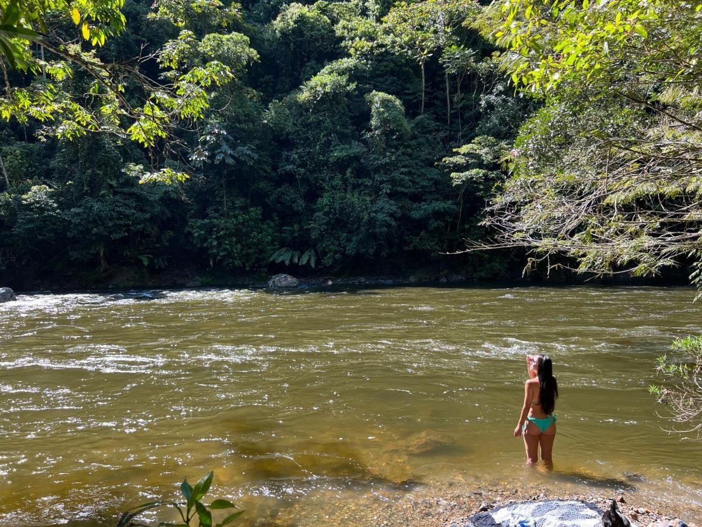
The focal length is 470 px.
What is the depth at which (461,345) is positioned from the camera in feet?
30.2

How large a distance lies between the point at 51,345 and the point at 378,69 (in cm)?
2060

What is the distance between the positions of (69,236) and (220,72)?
17852 millimetres

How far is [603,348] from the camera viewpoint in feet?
28.4

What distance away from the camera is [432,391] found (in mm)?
6637

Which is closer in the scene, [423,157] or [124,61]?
[124,61]

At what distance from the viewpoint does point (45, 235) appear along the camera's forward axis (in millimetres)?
19375

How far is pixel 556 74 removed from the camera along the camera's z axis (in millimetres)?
3240

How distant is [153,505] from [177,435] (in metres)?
4.34

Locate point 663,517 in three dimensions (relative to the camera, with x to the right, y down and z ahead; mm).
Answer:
(2224, 1811, 3369)

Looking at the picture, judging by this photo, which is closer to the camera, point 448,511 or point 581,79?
point 448,511

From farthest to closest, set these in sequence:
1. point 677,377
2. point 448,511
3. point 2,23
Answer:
point 677,377 → point 448,511 → point 2,23

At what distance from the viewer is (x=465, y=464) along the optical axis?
446 cm

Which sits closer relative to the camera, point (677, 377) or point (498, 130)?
point (677, 377)

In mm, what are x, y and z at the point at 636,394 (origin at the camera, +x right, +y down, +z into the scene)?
(3815, 1753, 6312)

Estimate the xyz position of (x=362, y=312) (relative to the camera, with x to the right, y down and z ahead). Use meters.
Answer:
(0.31, 1.36, 13.02)

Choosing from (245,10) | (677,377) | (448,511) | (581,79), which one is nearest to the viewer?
(448,511)

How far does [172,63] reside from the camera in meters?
4.91

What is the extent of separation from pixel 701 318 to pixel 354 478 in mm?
10538

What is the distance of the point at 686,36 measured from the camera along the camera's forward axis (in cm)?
345

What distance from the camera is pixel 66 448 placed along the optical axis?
4.92 metres

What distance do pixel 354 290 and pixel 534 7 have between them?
15.1m

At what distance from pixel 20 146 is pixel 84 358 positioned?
58.6 ft
